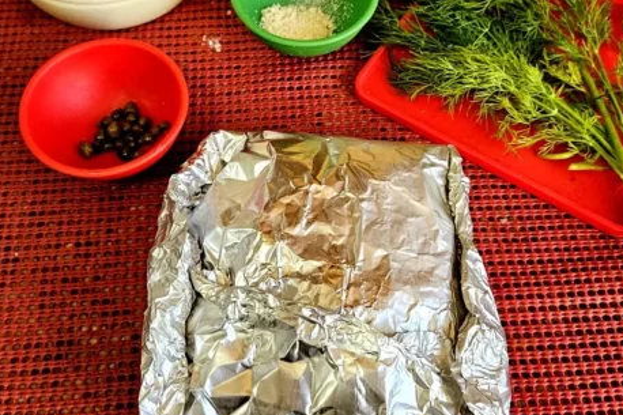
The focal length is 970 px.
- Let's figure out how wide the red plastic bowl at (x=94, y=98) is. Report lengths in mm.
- 79 mm
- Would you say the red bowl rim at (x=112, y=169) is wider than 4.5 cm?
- yep
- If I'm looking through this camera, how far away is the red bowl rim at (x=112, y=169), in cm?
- 42.0 cm
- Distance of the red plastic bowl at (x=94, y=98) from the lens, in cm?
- 46.0 cm
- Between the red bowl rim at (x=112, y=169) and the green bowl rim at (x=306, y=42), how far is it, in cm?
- 10.9 cm
